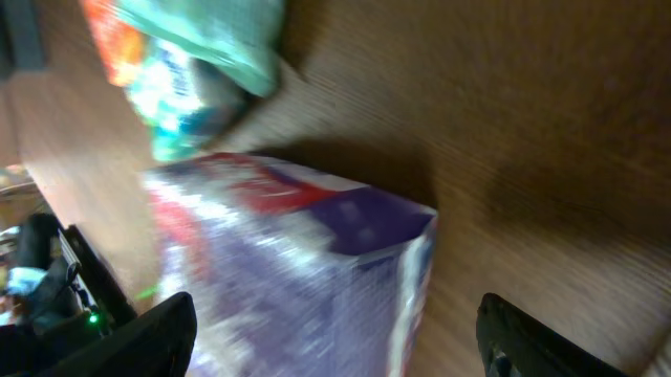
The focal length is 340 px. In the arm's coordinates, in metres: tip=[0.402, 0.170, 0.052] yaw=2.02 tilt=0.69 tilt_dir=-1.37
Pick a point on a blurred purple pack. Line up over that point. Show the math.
Blurred purple pack: at (294, 273)
Where the gripper would land: (331, 311)
Offset right in the image ≈ -0.011 m
Offset up in the image ≈ 0.009 m
Image right, in the arm's axes = (cos(yaw), sin(yaw)) = (cos(2.02), sin(2.02)) = (-0.434, 0.901)
Image up, in the arm's axes = (-sin(yaw), cos(yaw)) = (-0.901, -0.434)
Move = offset right × image right + offset up × image up = -0.011 × (-0.434, 0.901) + 0.009 × (-0.901, -0.434) = (-0.003, -0.014) m
Goal = tip + move = (0.402, 0.170) + (-0.003, -0.014) = (0.399, 0.156) m
Length of the move = √((-0.003)² + (-0.014)²) = 0.014 m
Lined up to begin with (within 0.02 m)? 0.014 < 0.02, so yes
